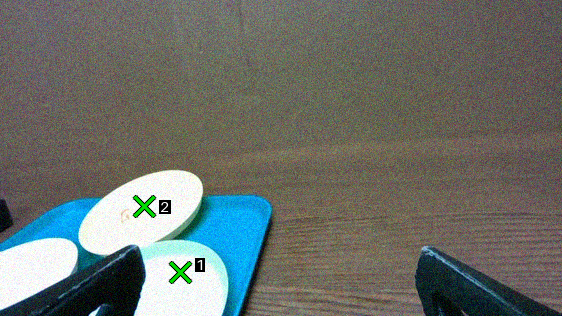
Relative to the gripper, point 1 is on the left.
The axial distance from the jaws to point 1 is 7.0 in.
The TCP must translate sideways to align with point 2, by 8.9 in to the left.
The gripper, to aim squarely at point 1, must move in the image down.
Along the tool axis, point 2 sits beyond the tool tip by 12.7 in.
